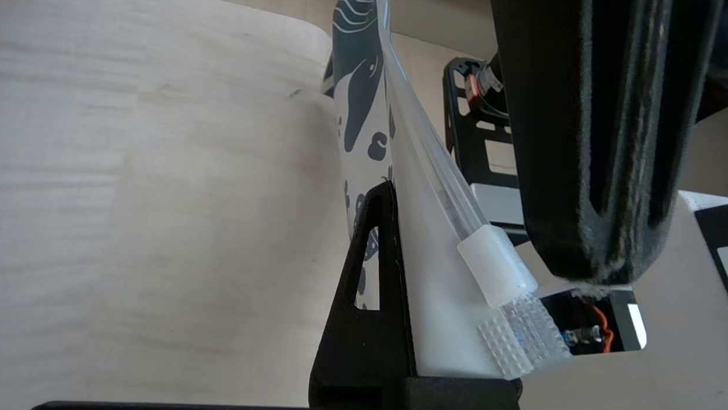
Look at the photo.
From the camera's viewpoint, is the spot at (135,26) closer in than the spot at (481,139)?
Yes.

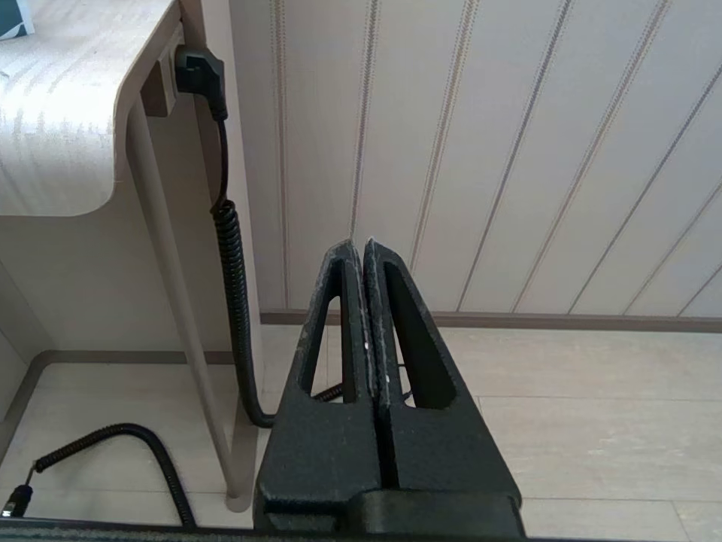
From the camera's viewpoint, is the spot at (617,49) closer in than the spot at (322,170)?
Yes.

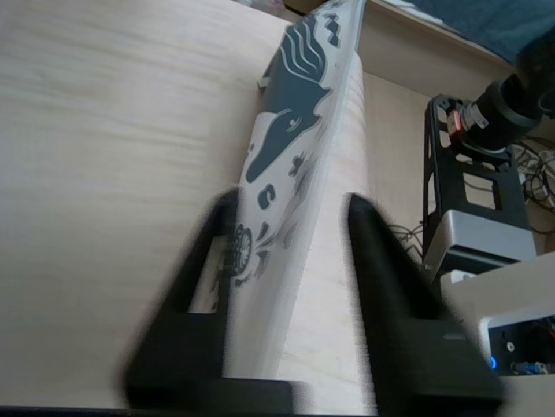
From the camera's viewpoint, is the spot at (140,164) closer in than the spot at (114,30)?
Yes.

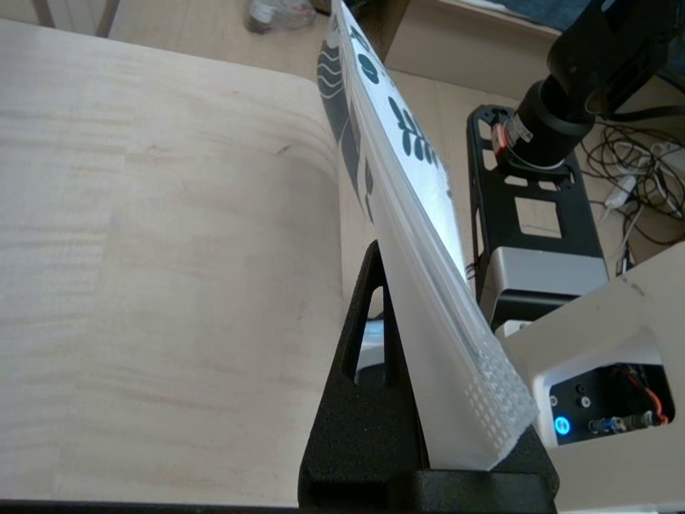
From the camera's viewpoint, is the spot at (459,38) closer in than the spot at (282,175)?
No.

